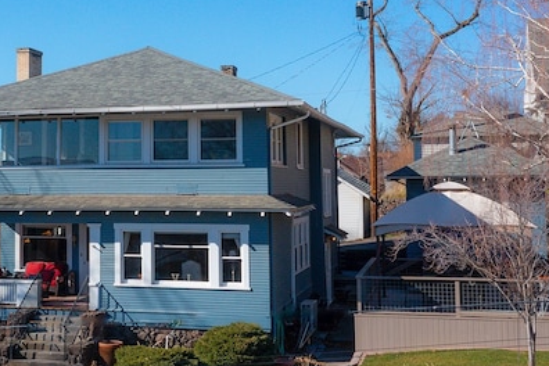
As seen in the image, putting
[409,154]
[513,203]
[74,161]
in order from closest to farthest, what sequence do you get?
1. [513,203]
2. [74,161]
3. [409,154]

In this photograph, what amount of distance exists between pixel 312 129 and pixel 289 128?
3.09 m

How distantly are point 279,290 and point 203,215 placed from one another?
2.73 metres

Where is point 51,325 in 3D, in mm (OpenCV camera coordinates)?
(-5357, 3429, 16713)

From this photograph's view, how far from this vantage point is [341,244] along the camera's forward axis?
131 feet

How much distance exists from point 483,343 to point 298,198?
6380mm

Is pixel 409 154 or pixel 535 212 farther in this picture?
pixel 409 154

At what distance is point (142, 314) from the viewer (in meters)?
17.1

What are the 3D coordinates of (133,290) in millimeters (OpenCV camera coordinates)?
(-3435, 2625, 17101)

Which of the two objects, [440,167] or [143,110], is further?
[440,167]

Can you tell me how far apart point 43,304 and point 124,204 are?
11.6 feet

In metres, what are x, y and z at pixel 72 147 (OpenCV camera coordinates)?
(-5.26, -0.92, 18.10)

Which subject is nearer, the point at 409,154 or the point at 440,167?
the point at 440,167

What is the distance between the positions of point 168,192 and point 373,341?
6033 millimetres

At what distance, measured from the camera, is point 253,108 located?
1686cm

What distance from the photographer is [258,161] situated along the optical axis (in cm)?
1709

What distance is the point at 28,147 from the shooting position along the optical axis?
721 inches

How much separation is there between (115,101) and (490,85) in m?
10.3

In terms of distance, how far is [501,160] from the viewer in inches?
699

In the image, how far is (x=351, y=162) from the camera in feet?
207

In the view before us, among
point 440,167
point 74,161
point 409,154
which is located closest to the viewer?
point 74,161

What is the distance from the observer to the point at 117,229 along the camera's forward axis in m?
17.2

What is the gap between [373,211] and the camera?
93.9 feet
